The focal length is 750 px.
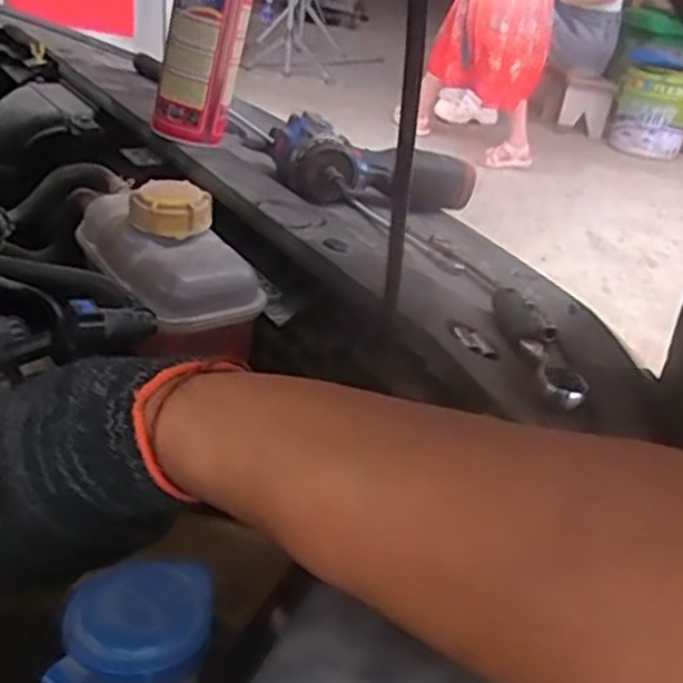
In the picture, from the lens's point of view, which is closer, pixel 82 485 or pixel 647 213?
pixel 82 485

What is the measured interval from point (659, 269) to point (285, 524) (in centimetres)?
229.1

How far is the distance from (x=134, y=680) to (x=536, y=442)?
0.138 m

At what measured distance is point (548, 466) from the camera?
0.723 feet

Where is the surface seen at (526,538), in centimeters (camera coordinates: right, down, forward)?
(5.0, 5.3, 20.1)

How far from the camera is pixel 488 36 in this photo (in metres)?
2.471

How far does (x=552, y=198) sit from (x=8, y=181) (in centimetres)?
207.9

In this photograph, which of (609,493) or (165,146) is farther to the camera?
(165,146)

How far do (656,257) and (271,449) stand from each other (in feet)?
7.614

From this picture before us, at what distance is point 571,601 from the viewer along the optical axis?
187mm

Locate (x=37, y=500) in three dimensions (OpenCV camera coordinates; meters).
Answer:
(-0.116, 0.060, 0.284)

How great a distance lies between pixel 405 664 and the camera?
8.86 inches

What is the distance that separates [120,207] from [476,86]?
2.154 metres

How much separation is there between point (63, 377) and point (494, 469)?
0.548 feet

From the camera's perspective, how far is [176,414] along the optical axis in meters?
0.269

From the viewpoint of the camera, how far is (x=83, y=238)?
0.572 metres

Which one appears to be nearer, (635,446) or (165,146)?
(635,446)

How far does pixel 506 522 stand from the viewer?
8.16 inches

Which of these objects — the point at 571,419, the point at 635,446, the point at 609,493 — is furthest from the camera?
the point at 571,419

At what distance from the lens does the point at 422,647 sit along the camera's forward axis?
0.761ft

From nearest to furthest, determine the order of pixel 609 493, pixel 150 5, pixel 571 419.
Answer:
pixel 609 493 < pixel 571 419 < pixel 150 5

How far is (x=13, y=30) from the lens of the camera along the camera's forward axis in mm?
1064

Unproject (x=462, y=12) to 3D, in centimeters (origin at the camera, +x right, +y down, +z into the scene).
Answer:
(39.3, -106.9, 246.3)
